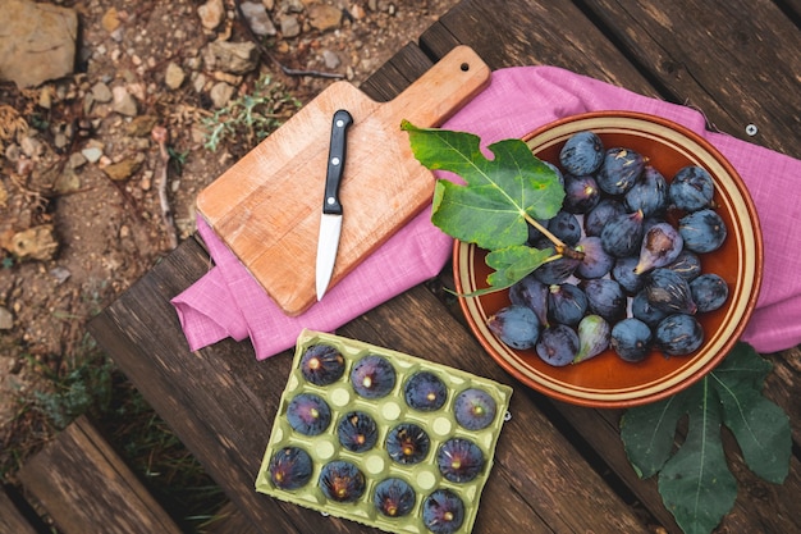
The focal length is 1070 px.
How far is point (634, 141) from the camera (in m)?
1.024
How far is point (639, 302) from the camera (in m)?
1.004
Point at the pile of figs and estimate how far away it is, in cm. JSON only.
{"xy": [618, 261], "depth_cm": 101.1}
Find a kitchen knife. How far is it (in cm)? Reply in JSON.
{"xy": [333, 204], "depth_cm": 109.8}
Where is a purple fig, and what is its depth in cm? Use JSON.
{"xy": [659, 247], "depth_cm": 98.0}
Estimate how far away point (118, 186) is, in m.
1.492
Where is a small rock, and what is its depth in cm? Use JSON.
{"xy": [232, 56], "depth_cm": 146.7}
